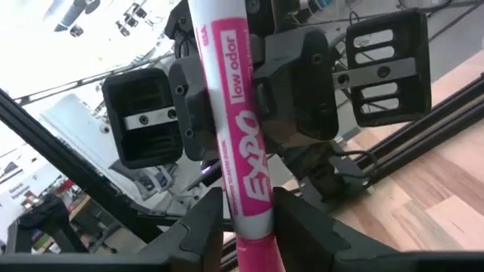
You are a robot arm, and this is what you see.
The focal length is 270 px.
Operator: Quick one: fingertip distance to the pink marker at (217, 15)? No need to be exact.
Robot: 0.07 meters in a straight line.
